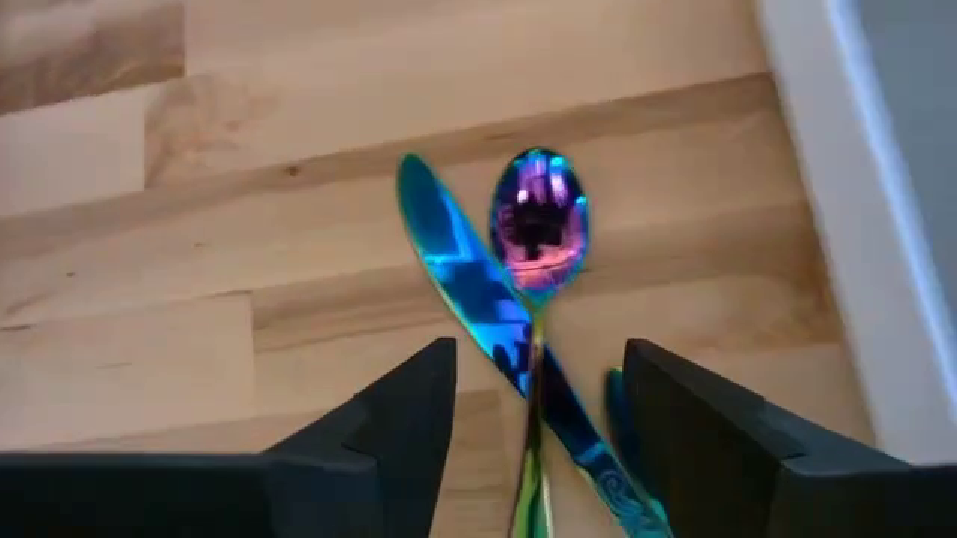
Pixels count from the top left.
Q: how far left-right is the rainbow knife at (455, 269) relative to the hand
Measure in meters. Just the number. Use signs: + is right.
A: -0.019
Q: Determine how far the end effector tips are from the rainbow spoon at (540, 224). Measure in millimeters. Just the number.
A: 51
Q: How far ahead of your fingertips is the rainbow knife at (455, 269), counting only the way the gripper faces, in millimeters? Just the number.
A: 50
